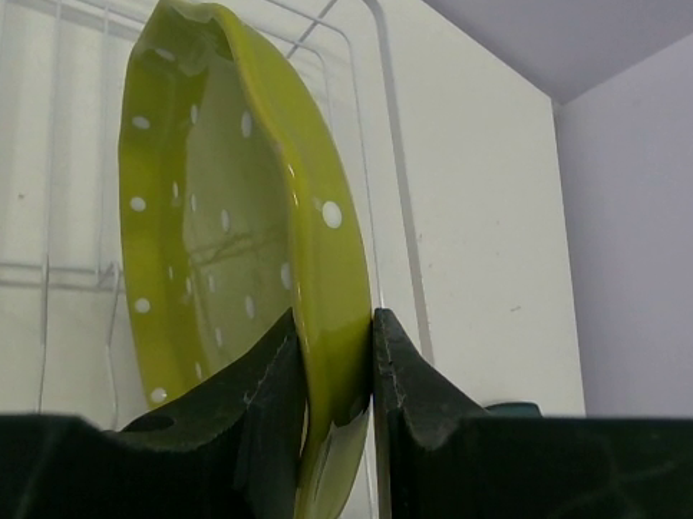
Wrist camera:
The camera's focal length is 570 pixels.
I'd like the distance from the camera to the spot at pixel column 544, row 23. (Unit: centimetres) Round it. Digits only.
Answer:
71
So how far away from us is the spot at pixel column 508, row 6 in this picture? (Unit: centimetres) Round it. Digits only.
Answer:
69
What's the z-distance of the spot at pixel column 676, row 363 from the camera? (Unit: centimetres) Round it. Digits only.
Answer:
63
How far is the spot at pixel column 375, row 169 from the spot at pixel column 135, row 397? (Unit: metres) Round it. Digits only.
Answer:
0.30
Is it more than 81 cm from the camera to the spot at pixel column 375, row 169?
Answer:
no
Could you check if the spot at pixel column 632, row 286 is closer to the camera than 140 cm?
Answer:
yes
